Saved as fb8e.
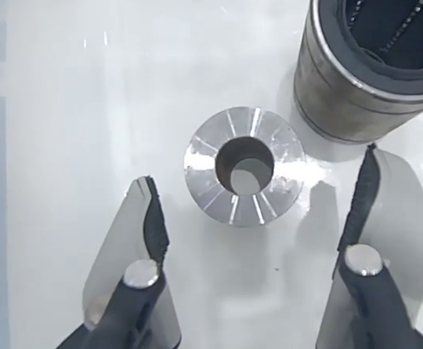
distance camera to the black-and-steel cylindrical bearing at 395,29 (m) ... 0.124
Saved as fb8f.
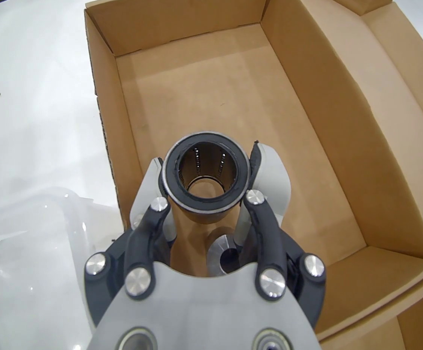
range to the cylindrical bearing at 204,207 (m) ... 0.101
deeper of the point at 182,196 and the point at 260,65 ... point at 260,65
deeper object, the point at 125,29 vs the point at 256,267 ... point at 125,29
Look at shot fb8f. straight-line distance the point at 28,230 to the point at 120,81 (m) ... 0.190
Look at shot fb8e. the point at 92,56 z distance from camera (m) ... 0.182
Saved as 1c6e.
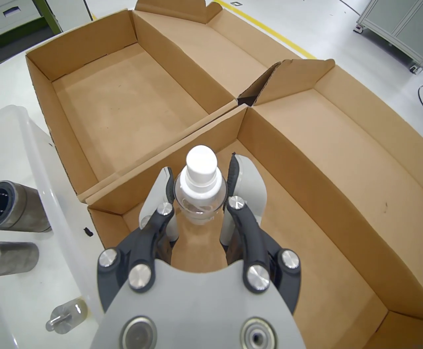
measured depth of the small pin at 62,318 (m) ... 0.125
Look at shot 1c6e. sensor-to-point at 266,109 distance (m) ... 0.199
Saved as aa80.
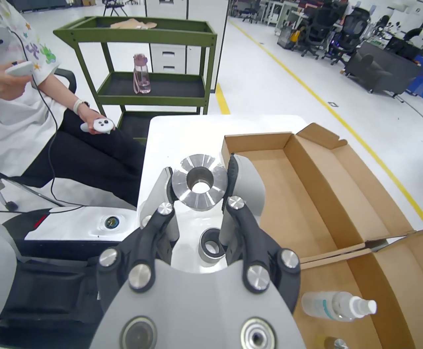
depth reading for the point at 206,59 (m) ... 1.677
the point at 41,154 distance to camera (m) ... 0.518
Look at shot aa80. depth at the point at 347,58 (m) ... 3.042
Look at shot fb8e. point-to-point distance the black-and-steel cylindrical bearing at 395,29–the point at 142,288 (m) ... 0.117
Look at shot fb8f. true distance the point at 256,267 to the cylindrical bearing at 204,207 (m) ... 0.043
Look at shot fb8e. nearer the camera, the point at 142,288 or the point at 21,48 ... point at 142,288
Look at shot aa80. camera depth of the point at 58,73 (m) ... 0.681
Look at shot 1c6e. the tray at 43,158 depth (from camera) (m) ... 0.139
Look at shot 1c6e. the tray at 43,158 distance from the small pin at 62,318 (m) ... 0.147
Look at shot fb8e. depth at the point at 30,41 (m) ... 0.178
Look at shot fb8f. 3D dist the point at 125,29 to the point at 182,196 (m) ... 0.206
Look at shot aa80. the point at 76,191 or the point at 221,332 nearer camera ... point at 221,332
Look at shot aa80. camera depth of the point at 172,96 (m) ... 1.005
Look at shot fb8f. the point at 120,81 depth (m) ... 0.206
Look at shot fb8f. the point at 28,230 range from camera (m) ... 0.184
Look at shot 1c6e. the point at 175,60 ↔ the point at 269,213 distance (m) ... 0.284
